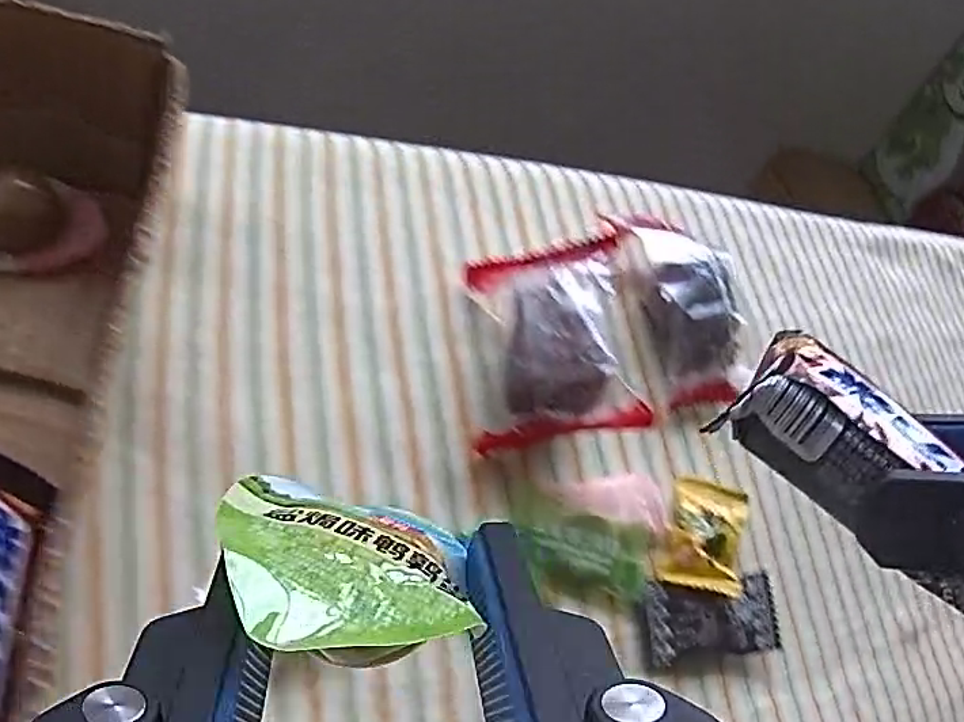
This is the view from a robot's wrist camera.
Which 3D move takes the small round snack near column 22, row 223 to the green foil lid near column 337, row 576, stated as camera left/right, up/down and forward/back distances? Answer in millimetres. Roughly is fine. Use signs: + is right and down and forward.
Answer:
[102, 62, -141]
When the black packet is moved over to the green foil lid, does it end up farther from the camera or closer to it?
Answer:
closer
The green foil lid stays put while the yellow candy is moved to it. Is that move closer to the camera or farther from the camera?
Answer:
closer
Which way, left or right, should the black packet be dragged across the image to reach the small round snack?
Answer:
left
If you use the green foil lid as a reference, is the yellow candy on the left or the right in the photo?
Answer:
right
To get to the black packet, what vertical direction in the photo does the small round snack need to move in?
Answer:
down
